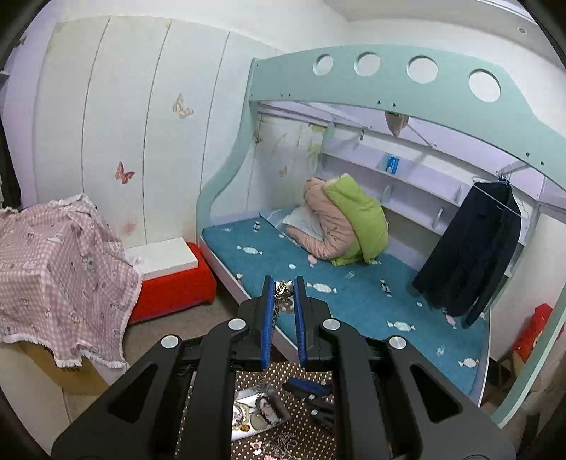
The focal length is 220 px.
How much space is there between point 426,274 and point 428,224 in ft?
1.397

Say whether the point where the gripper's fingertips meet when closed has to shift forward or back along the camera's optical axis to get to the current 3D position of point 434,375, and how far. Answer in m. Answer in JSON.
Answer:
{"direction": "back", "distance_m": 0.087}

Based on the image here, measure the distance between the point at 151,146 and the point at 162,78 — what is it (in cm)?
40.9

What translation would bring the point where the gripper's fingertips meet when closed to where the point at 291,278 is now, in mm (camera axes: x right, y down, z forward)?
(49, 249, 1076)

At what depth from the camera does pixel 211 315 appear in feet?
4.365

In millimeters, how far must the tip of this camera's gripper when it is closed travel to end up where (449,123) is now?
731

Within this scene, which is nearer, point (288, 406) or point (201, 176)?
point (288, 406)

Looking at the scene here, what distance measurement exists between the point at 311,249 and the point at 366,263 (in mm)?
423

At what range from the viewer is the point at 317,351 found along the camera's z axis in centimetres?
6.7

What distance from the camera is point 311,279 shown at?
122.4cm

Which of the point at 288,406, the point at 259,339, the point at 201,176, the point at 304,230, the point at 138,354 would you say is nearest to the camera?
the point at 259,339

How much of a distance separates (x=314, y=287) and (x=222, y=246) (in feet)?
2.057

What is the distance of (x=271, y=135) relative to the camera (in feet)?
5.042

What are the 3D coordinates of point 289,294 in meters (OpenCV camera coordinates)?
(0.004, 0.039, 0.124)

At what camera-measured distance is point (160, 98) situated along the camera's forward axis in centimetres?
91.8

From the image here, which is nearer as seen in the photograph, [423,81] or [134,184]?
[423,81]

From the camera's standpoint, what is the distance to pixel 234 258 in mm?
1272

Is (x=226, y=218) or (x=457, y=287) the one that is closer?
(x=457, y=287)

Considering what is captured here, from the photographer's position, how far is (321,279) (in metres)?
1.247

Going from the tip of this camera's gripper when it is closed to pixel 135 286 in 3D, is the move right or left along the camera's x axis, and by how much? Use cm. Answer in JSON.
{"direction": "left", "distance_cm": 80.1}

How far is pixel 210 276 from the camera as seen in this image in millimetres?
1299

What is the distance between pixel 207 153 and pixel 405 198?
1453 millimetres

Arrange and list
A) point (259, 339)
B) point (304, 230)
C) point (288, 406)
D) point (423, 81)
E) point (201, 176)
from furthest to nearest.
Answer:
point (304, 230), point (201, 176), point (423, 81), point (288, 406), point (259, 339)

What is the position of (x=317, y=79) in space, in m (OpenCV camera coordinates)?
(0.160, -0.682, 0.820)

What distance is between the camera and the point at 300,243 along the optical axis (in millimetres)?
1523

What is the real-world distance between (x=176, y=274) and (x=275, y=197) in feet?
3.421

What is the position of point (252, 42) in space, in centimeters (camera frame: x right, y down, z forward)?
(-20.2, -123.6, 105.3)
